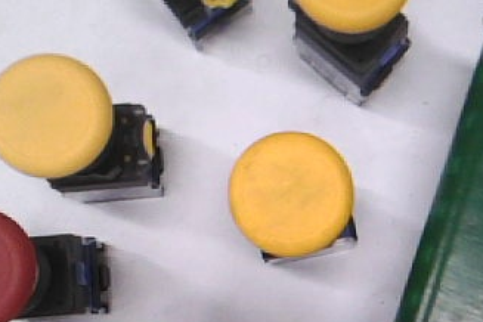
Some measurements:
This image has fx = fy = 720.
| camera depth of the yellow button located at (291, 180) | 21.7 centimeters |
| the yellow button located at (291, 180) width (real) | 3.7 centimeters |
